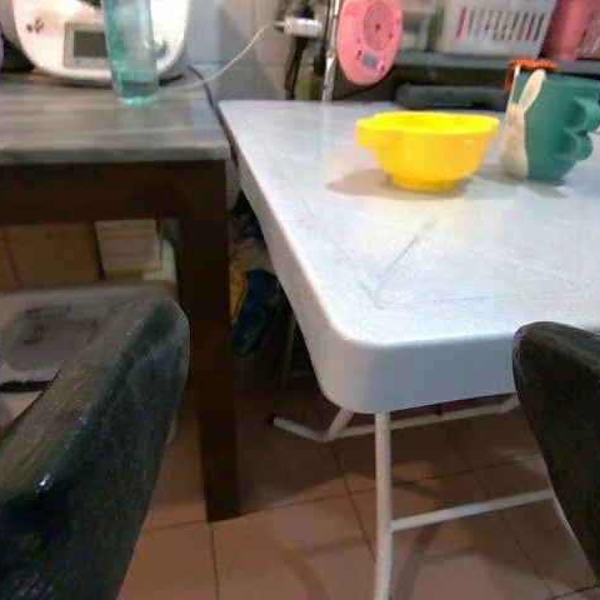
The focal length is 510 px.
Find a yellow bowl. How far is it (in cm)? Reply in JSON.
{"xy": [429, 150], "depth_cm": 44.2}
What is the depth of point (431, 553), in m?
0.92
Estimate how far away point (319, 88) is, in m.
0.97
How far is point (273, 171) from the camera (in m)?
0.50
